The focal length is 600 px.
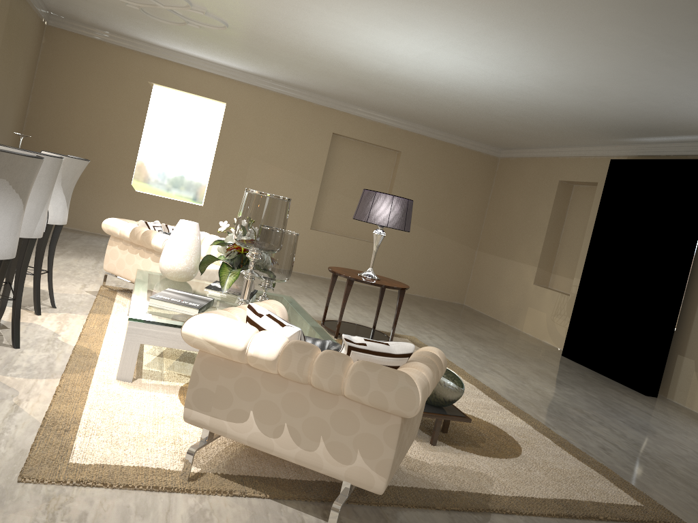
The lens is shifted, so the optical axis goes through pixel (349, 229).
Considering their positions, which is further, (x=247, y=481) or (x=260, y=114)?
(x=260, y=114)

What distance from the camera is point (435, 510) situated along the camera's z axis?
2.24m

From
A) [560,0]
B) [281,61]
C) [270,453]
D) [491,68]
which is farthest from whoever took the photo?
[281,61]

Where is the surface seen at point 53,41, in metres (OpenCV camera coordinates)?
(-3.41, -2.17, 6.97)

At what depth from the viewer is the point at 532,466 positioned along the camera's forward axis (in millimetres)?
2893

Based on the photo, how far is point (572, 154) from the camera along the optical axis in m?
7.30

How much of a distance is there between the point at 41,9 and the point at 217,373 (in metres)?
5.89

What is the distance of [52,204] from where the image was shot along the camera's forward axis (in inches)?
136

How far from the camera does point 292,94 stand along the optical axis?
25.7 feet

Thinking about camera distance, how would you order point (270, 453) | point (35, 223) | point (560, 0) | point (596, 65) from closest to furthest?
point (270, 453) < point (35, 223) < point (560, 0) < point (596, 65)

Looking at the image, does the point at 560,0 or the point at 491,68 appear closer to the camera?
the point at 560,0

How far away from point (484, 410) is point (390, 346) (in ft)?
5.93

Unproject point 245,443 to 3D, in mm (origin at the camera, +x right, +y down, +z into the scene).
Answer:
(-350, 724, 2035)

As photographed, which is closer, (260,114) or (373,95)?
(373,95)

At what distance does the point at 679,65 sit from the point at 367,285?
5.34 metres

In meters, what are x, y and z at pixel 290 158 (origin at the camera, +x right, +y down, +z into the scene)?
(-0.77, -0.93, 7.96)

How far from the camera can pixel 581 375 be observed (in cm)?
557

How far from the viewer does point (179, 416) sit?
250cm

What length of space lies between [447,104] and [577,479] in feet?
14.9

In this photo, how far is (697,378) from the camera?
17.0ft

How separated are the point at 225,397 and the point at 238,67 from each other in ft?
19.5

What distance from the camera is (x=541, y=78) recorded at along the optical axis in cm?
480

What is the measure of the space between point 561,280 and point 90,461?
6.45 metres
